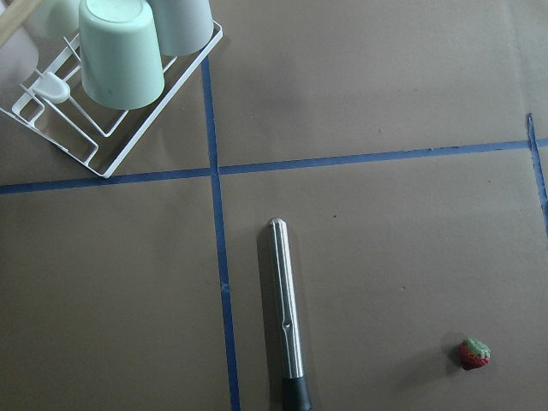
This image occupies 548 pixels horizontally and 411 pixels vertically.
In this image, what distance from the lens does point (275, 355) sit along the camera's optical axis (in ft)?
1.450

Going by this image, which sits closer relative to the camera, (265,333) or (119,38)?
(119,38)

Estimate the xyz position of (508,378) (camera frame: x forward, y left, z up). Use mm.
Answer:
(458, -270, -198)

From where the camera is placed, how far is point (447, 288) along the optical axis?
18.38 inches

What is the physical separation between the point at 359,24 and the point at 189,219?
12.70 inches

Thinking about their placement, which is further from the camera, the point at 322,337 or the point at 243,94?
the point at 243,94

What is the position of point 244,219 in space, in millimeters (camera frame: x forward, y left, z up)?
(460, 35, -14)

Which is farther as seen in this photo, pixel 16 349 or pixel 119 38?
pixel 16 349

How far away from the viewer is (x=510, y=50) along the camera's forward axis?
51.4 centimetres

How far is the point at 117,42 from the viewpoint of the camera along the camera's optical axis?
1.062ft

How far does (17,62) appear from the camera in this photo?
0.364m

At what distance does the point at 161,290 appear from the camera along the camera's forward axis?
1.452ft

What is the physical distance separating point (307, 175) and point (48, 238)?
0.986 feet

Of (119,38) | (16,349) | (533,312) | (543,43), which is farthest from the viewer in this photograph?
(543,43)

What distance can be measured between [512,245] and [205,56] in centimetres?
43.5

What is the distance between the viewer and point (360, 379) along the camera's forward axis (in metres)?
0.446

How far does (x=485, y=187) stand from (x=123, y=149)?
43.4cm

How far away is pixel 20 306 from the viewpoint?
0.429 meters

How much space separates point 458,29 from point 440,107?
11.1 cm

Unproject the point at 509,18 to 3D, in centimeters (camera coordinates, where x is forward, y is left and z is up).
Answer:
(52.1, -31.0, 24.9)

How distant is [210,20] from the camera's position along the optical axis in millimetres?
390

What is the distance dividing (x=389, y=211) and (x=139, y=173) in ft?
0.967

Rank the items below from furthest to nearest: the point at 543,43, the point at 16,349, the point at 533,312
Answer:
the point at 543,43 → the point at 533,312 → the point at 16,349
